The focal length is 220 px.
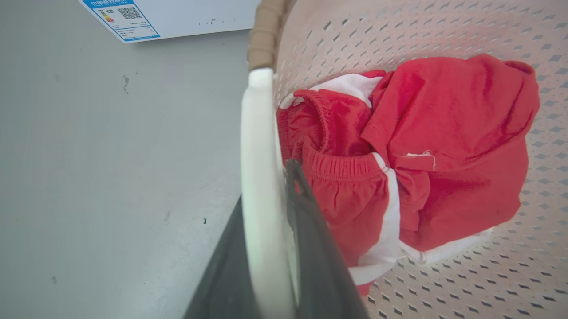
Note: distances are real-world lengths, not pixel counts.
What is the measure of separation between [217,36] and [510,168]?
1.598 feet

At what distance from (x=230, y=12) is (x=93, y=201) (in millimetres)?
417

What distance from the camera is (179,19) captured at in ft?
1.290

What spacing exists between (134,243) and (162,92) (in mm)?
273

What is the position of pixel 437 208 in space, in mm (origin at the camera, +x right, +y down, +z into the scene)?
(163, 60, 224)

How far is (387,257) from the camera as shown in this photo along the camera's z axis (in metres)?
0.206

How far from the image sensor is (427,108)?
204 mm

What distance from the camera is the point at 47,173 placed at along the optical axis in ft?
1.231

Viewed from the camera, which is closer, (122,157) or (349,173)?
(349,173)

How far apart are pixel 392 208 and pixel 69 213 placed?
504 millimetres

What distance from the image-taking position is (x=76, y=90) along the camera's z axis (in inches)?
16.10

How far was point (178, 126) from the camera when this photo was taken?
0.389 m

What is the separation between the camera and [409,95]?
0.686 ft

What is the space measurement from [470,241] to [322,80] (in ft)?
0.775

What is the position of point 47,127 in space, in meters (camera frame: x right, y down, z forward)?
(-0.448, -0.047, 0.391)

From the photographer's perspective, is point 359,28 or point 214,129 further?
point 214,129

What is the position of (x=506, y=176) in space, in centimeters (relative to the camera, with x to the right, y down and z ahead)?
(22.0, 2.3, 20.3)

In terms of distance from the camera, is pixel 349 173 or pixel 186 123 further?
pixel 186 123

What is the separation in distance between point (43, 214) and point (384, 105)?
0.568m

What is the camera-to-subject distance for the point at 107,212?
1.193 ft

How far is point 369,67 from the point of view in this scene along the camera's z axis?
224mm
